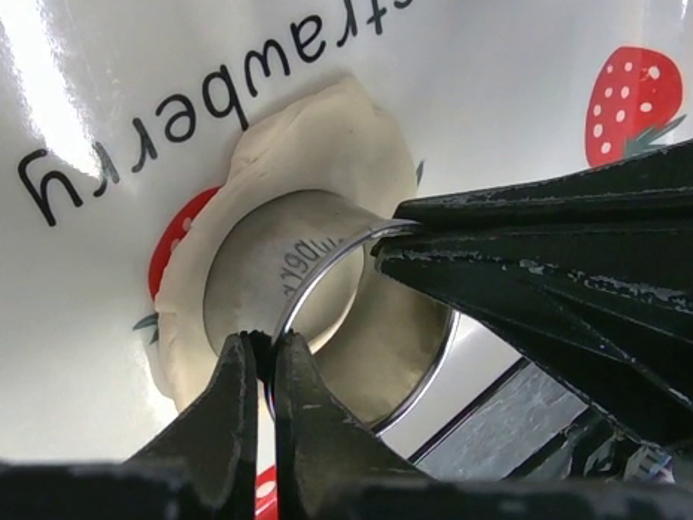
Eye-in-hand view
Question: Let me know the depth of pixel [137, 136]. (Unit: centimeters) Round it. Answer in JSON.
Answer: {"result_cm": 13}

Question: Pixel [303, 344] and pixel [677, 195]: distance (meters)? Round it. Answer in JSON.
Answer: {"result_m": 0.08}

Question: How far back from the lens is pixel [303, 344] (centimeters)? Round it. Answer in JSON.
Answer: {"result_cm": 13}

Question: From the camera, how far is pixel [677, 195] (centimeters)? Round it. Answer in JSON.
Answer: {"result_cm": 12}

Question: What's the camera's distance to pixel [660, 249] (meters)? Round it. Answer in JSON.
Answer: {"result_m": 0.12}

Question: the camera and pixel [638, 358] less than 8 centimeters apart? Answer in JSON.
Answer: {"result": false}

